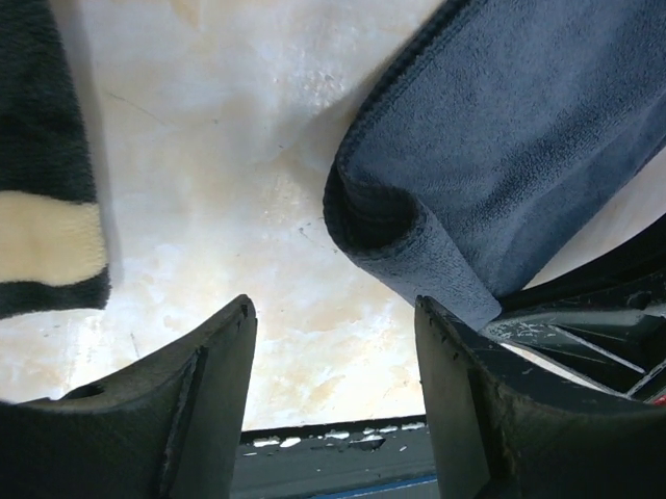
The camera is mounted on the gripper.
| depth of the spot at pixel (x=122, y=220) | 16.1 centimeters |
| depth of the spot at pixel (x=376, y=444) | 30.2 centimeters |
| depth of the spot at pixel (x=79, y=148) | 13.3 centimeters |
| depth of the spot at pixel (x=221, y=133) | 15.8 centimeters |
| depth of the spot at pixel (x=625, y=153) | 22.7 centimeters |
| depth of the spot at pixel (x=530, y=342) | 24.3 centimeters |
